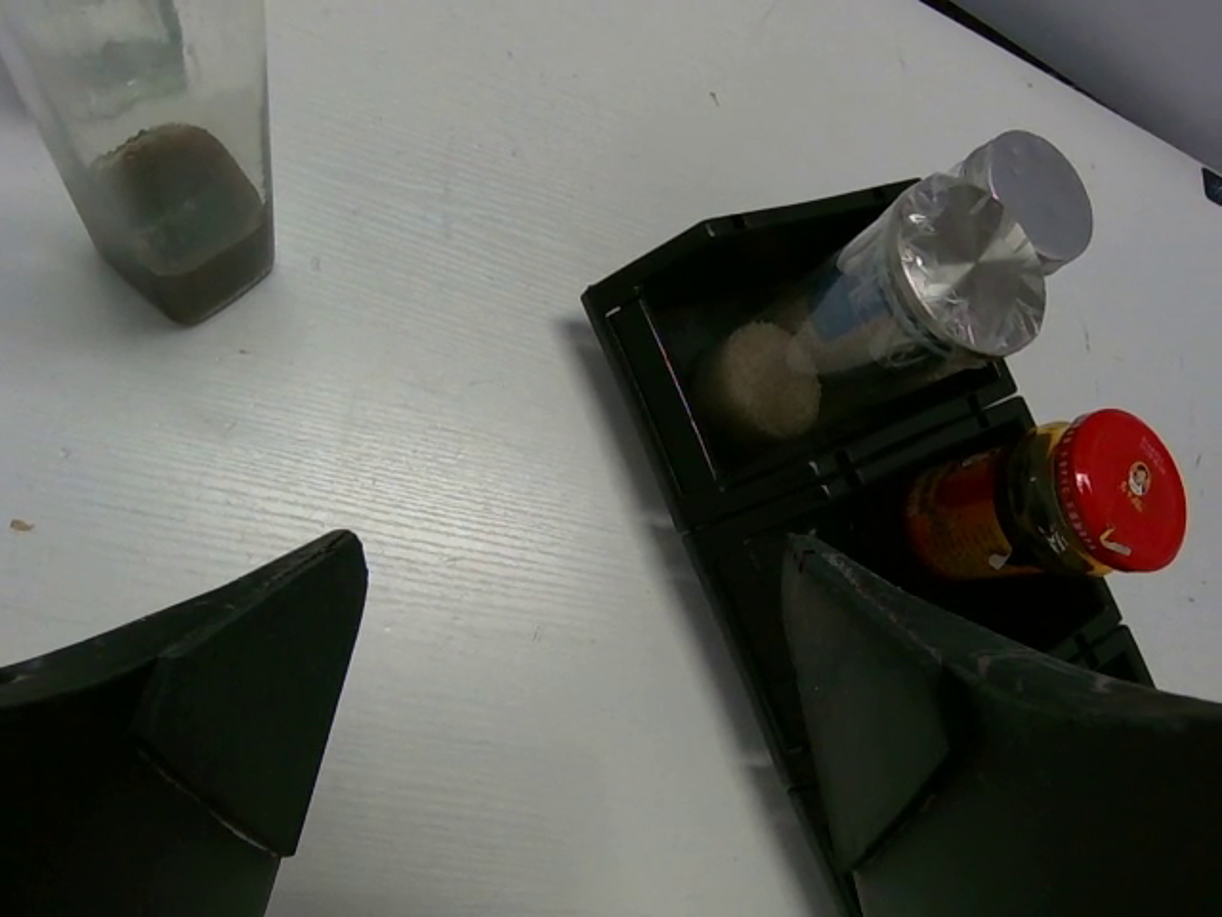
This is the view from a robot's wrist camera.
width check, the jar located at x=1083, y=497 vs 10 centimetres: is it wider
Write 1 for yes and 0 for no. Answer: 0
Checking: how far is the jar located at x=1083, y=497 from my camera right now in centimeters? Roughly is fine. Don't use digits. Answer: twenty-eight centimetres
